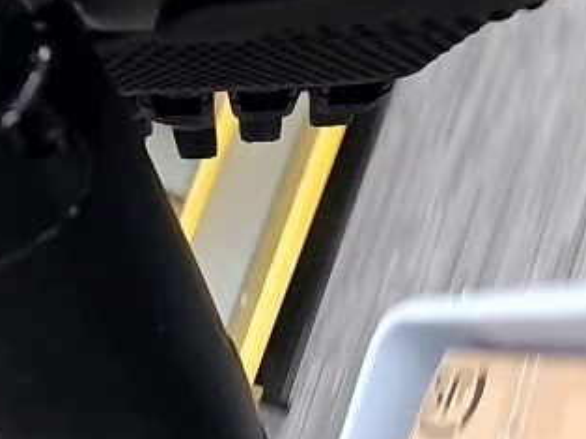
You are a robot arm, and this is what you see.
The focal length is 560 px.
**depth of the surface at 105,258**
Approximately 6.0 cm.

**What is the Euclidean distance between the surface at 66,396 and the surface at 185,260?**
Approximately 2.3 cm.

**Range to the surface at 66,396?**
Approximately 6.4 cm.

